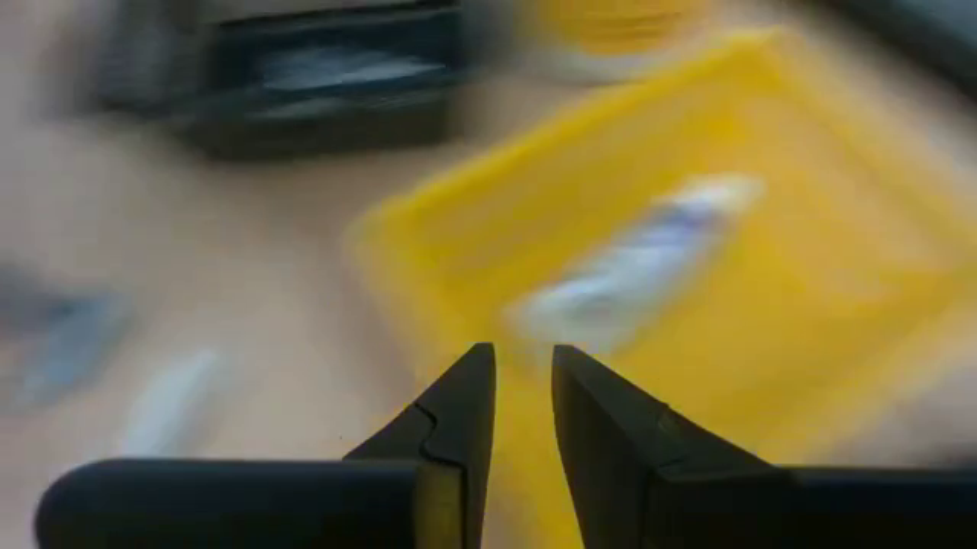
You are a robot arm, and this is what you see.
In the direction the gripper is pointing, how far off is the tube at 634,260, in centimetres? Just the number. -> 6.9
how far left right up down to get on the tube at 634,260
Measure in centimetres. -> 4.1 to the right; 0.1 up
